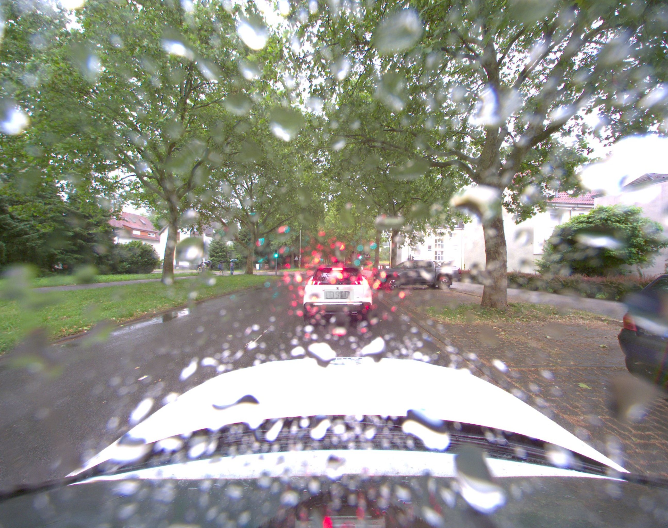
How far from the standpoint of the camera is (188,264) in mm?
50225

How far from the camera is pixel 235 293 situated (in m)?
13.4

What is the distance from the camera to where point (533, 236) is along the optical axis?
71.9 feet

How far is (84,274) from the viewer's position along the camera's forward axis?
23833 mm

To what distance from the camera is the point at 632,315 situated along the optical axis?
310 centimetres

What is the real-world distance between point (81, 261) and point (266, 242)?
139ft

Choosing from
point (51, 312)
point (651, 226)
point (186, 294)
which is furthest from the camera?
point (651, 226)

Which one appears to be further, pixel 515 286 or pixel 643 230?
pixel 515 286

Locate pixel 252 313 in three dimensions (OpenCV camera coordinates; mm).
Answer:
(-2681, 1565, 7780)

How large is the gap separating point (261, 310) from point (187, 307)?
292cm

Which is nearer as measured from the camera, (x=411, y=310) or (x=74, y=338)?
(x=74, y=338)

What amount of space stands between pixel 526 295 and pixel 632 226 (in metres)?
6.12

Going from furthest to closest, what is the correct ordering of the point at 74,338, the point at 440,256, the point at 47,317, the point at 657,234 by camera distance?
the point at 440,256, the point at 657,234, the point at 47,317, the point at 74,338

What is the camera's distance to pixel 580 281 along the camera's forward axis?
37.4ft

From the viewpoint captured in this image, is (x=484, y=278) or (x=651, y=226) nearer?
(x=484, y=278)

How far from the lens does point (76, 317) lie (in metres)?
6.13

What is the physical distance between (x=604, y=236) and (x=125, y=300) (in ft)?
70.2

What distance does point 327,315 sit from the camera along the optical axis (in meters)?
6.01

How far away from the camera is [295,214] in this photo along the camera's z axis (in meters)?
32.0

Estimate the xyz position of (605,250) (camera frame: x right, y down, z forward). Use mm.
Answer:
(12956, -555, 12136)

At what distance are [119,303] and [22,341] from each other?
12.2 feet

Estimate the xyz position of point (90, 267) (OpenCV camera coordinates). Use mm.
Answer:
(-24649, 477, 24843)

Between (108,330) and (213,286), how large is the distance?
8.69 m
